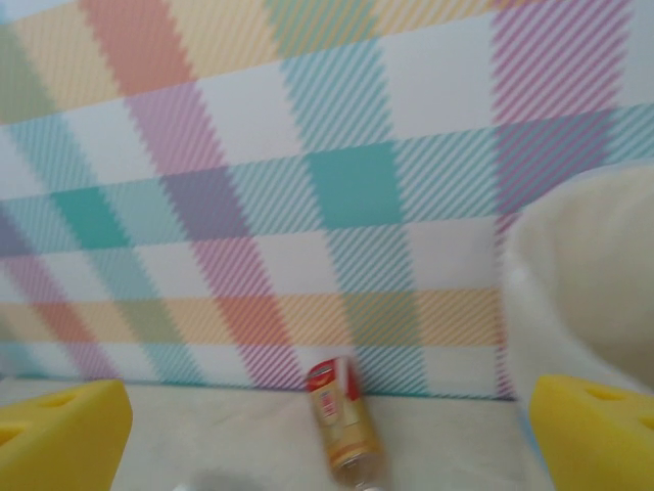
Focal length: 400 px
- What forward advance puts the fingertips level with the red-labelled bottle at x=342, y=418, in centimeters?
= 25.3
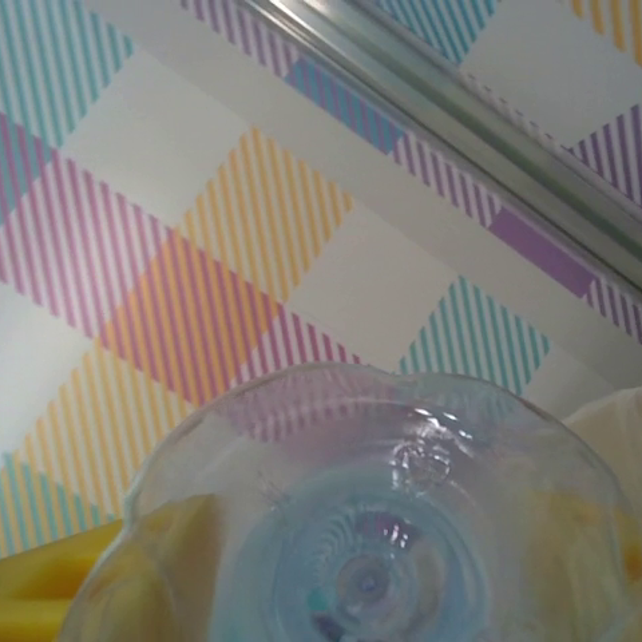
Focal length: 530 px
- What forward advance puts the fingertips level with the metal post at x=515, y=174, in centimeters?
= 29.1
